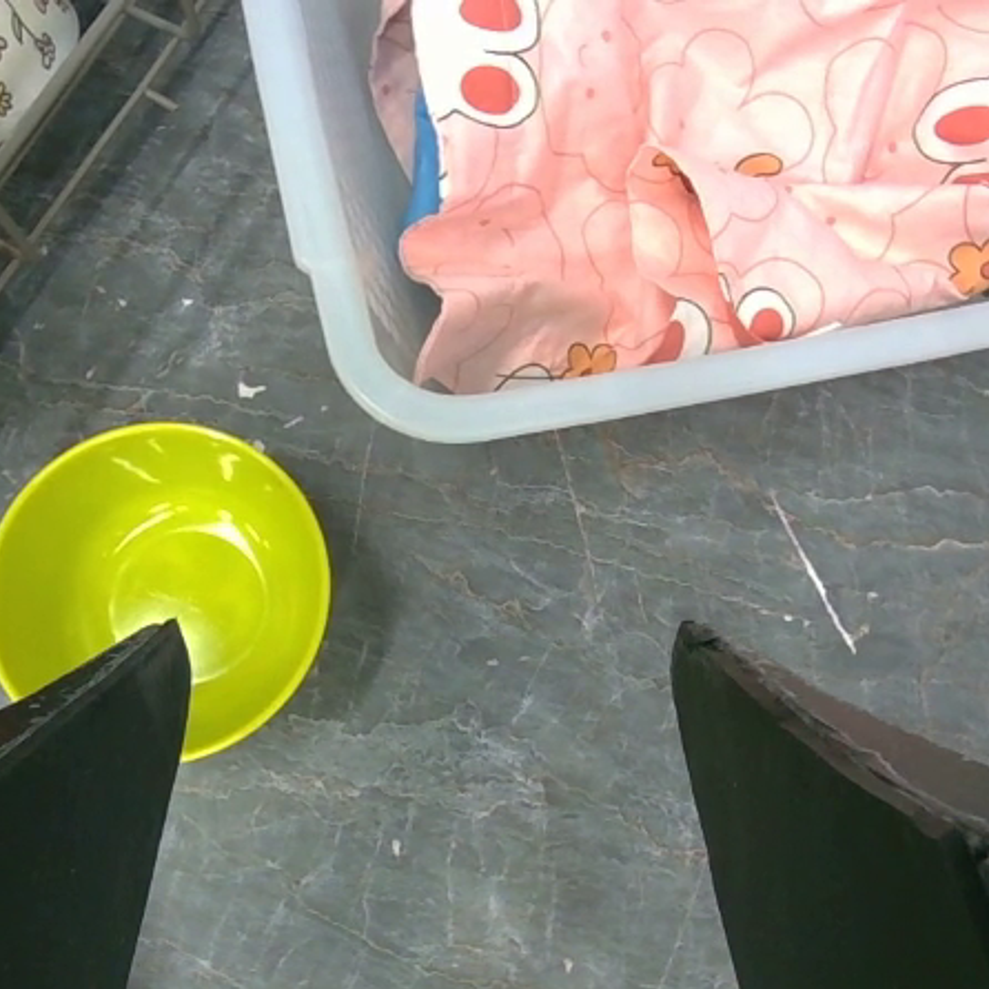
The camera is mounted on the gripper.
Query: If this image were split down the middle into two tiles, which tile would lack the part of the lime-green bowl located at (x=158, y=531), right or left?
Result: right
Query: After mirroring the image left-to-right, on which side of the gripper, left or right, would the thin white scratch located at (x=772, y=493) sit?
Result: left
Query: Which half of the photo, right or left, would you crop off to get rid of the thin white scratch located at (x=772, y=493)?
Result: right
